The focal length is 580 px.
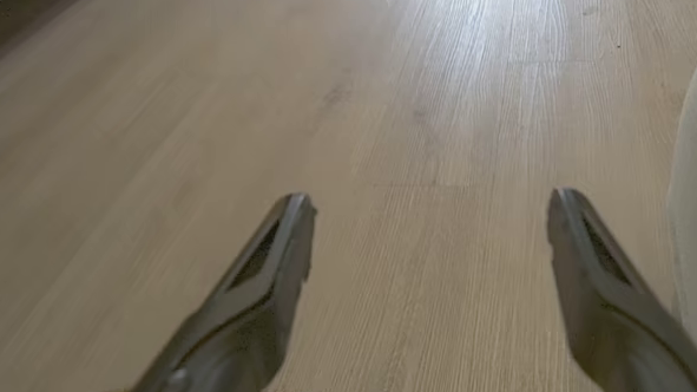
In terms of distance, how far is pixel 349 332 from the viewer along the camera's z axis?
64.3 cm

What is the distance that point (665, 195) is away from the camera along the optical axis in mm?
664

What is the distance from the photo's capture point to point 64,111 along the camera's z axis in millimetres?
1147

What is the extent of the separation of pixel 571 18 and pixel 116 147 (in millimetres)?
816

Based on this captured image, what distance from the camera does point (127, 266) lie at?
806mm

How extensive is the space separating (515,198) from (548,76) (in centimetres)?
27.7

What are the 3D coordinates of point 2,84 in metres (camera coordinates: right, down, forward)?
(-0.717, -0.236, 1.295)

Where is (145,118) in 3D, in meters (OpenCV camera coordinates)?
(-0.348, -0.136, 1.061)

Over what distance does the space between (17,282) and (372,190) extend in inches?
18.72

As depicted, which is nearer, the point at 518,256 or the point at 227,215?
the point at 518,256

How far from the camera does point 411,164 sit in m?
0.808

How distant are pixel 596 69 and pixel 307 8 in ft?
2.113

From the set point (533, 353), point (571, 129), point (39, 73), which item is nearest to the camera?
point (533, 353)

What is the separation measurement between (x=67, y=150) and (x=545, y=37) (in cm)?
83.3

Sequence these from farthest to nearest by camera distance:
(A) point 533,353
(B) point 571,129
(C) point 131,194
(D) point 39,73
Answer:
1. (D) point 39,73
2. (C) point 131,194
3. (B) point 571,129
4. (A) point 533,353

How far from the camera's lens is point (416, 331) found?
0.624 meters

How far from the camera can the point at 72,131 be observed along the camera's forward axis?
1087 millimetres

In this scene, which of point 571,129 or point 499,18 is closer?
point 571,129

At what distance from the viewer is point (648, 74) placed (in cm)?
83.1

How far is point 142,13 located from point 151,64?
282 mm

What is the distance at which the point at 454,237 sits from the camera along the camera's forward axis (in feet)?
2.287

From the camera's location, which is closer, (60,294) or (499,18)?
(60,294)

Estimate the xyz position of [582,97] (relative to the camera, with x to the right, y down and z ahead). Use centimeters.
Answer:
(34.6, -14.3, 82.7)
